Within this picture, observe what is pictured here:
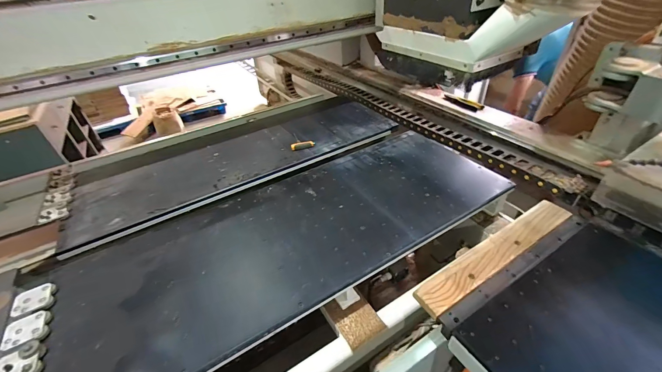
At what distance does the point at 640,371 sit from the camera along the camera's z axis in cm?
49.4

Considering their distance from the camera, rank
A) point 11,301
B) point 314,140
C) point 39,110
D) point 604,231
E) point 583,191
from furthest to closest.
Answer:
point 39,110
point 314,140
point 583,191
point 604,231
point 11,301

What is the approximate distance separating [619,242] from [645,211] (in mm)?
92

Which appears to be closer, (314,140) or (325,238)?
(325,238)

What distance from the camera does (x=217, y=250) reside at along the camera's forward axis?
2.457 feet

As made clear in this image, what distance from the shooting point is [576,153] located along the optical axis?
1001 mm

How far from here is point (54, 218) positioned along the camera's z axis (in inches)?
33.35

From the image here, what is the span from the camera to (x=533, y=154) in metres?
1.088

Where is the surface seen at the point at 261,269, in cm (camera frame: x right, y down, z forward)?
(-16.5, 19.8, 70.5)

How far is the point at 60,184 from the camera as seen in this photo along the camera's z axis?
961 millimetres

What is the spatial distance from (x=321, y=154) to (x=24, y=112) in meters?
1.483

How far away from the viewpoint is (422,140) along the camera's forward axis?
1114mm

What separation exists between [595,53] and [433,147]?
1.960ft

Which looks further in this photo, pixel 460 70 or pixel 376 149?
pixel 376 149

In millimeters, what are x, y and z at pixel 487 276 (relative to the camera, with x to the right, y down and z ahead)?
(344, 198, 652)

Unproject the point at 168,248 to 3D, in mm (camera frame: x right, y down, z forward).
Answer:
(-405, 155, 740)

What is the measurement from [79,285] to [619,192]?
4.144 feet

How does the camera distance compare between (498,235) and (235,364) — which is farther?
(235,364)

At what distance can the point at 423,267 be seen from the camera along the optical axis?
1102 mm

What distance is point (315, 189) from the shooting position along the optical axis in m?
0.922

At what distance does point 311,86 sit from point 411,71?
1807mm

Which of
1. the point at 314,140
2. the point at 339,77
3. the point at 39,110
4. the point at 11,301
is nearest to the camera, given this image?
the point at 11,301

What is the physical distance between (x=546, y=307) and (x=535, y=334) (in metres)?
0.073
